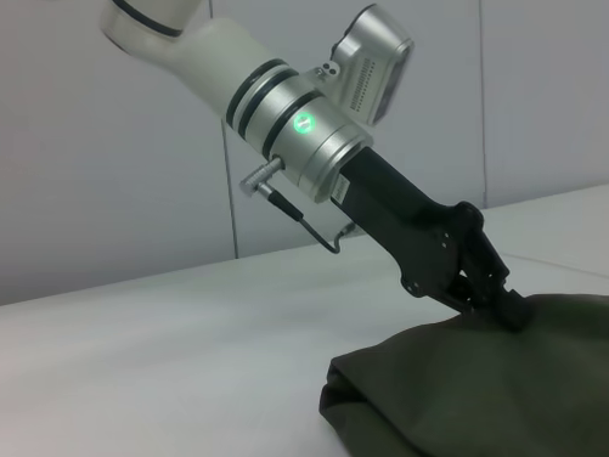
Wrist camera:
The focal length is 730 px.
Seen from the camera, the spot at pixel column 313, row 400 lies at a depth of 47.2 cm.
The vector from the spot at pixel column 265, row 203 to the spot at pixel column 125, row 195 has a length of 18.3 cm.
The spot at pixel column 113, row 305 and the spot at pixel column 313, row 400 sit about 32.9 cm from each other.
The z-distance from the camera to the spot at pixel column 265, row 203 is 97.0 cm.
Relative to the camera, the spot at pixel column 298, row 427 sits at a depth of 43.7 cm.
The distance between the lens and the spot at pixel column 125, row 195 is 88.9 cm.
